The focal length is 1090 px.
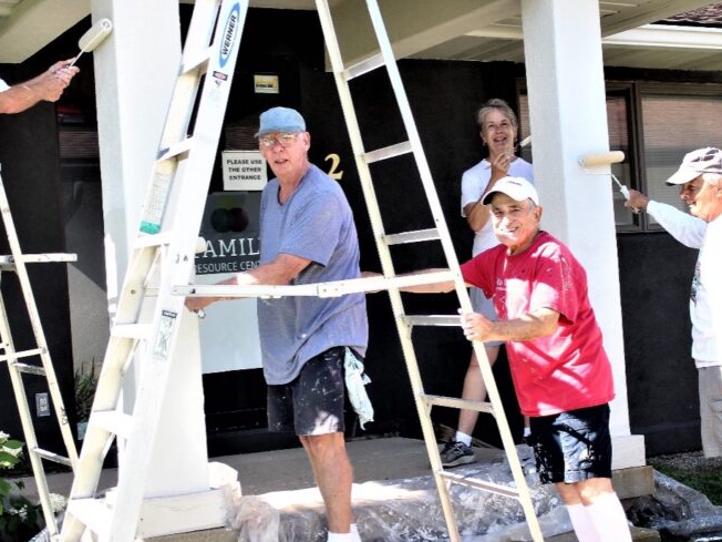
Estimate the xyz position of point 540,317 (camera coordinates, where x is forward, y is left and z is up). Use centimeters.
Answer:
(406, -66, -17)

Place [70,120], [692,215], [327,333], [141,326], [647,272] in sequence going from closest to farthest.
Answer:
[141,326] → [327,333] → [692,215] → [70,120] → [647,272]

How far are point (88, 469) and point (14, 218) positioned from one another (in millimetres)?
3040

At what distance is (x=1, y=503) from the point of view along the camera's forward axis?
501 centimetres

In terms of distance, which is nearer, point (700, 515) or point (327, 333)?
point (327, 333)

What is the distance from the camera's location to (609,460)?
168 inches

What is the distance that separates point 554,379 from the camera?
423 centimetres

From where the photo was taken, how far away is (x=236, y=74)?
269 inches

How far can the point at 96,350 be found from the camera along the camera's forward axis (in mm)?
6591

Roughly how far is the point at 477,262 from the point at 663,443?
13.9 feet

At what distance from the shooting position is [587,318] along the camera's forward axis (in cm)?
425

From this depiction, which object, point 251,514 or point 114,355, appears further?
point 251,514

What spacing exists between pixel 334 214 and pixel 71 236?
2.94 m

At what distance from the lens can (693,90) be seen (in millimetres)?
8582

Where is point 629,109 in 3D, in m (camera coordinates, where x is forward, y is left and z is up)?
(8.19, -1.98, 1.20)

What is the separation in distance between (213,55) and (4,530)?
2.78 metres

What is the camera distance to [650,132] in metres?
8.29

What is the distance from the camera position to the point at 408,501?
5.13m

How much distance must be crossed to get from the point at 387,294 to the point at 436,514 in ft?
7.63

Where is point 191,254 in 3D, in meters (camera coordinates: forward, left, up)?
(3.32, 0.52, 0.05)

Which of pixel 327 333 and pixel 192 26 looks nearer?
pixel 192 26

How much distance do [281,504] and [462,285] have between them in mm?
1629

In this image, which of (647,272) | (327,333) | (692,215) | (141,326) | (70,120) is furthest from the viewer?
(647,272)
